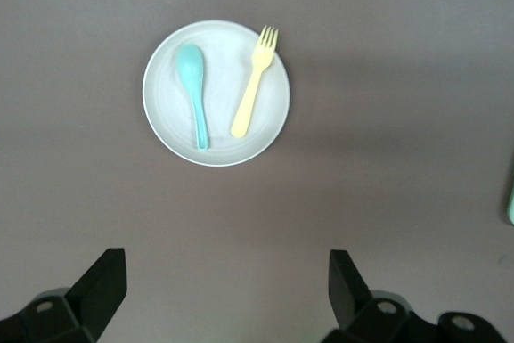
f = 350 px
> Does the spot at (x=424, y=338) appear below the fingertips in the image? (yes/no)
Yes
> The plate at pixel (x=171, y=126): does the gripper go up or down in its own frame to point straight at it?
Up
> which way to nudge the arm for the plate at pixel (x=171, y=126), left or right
left
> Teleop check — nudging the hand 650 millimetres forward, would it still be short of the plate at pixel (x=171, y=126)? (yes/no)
No
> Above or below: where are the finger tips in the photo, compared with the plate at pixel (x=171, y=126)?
Below
